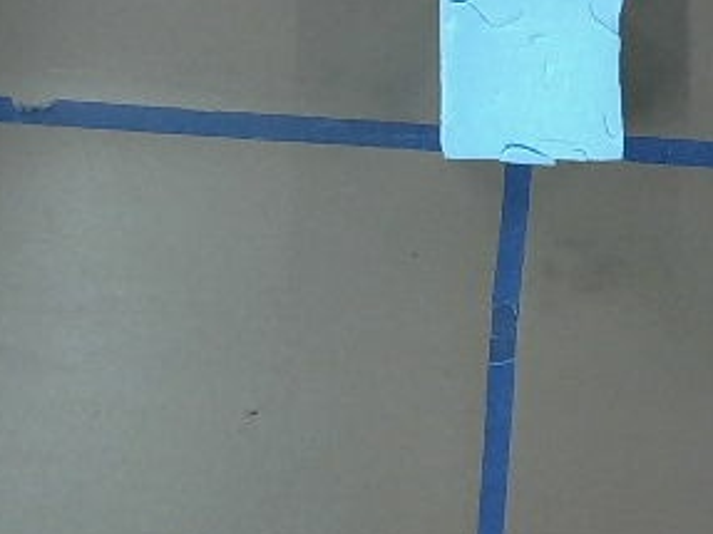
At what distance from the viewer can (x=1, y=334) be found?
0.45 meters

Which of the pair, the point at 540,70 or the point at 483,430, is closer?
the point at 540,70

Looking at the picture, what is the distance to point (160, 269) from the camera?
44.5cm

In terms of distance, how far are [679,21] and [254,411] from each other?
217 millimetres

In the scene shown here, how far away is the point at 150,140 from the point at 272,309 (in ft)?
0.26

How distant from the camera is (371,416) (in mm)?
448

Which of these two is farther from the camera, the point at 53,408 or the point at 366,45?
the point at 53,408

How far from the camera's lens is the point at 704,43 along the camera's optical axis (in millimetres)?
417

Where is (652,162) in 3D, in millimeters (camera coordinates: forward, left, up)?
(425, -111, 39)

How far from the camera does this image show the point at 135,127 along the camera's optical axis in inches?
17.23

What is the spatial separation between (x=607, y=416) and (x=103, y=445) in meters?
0.19

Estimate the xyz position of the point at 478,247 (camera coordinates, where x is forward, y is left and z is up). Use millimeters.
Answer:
(435, -46, 7)

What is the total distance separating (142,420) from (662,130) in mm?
225

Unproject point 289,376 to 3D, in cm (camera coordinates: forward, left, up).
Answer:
(44.8, 2.5, -4.1)

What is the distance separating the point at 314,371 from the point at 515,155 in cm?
12.6

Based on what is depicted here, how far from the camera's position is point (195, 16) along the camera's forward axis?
43.0 centimetres

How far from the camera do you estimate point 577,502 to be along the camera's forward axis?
0.45 meters

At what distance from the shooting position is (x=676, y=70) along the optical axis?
0.42 metres

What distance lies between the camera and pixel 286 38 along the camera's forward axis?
0.43 metres

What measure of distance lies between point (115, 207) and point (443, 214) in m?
0.12

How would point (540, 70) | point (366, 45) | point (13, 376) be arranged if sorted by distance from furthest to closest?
point (13, 376), point (366, 45), point (540, 70)

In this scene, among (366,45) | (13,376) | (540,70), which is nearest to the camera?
(540,70)
